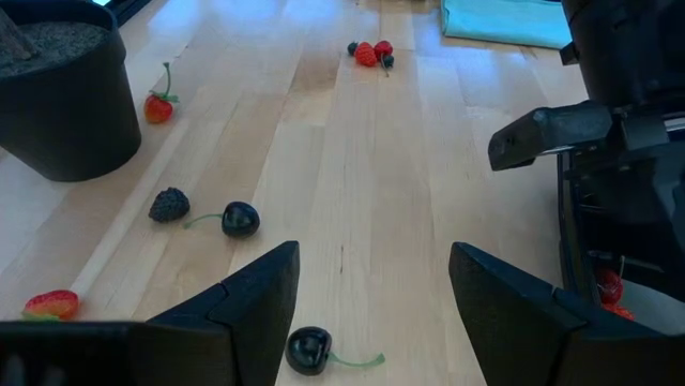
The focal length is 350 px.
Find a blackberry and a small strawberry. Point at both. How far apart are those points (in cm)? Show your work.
Blackberry: at (169, 208), depth ≈ 24.0 cm
Small strawberry: at (50, 306), depth ≈ 18.9 cm
Difference across the image ≈ 6.6 cm
Depth difference = 24.0 - 18.9 = 5.1 cm
Total distance = sqrt(difference across the image^2 + depth difference^2) = sqrt(6.6^2 + 5.1^2) = 8.3 cm
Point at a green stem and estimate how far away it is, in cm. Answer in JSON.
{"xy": [188, 224], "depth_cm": 24.8}
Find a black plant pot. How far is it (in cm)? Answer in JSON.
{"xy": [70, 130], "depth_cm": 23.2}
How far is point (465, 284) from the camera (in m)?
0.09
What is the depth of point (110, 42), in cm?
22.8
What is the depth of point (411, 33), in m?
0.47
